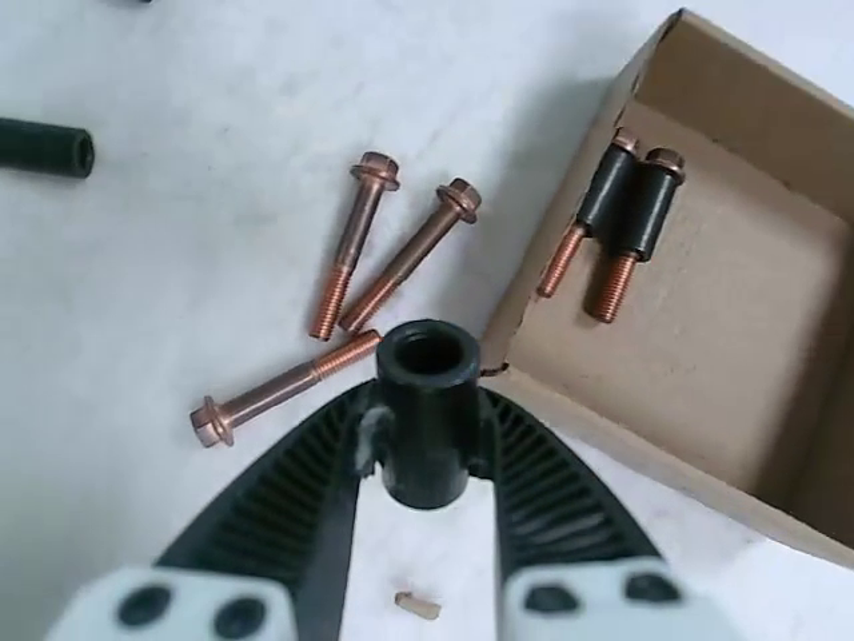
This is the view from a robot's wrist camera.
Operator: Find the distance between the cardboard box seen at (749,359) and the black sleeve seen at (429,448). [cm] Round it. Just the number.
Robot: 20
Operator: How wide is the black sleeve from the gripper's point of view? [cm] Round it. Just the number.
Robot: 2
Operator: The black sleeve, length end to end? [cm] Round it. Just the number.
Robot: 4
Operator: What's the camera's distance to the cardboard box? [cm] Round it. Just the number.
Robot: 27
